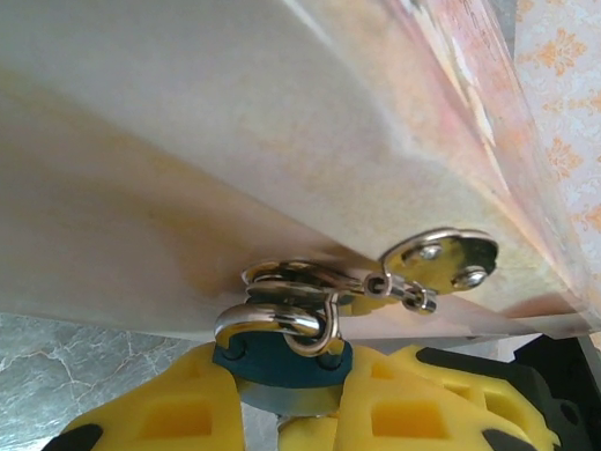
Identify the one closer to the camera: the spot at pixel column 495, row 383 or the small blue-teal padlock at column 281, row 362.
the small blue-teal padlock at column 281, row 362

Which is nearer in depth, the spot at pixel column 533, row 347 or the spot at pixel column 179, row 254?
the spot at pixel column 179, row 254

The spot at pixel column 301, row 392 and the spot at pixel column 119, row 357: how much farther off is the second one? Measure in millimeters.
91 millimetres

Is the spot at pixel column 596, row 450 at less than 200 millimetres from the camera? Yes or no?
yes

Can you measure the hasp at column 442, row 258 to the spot at pixel column 495, row 383? Measure in millimeters.
76 millimetres

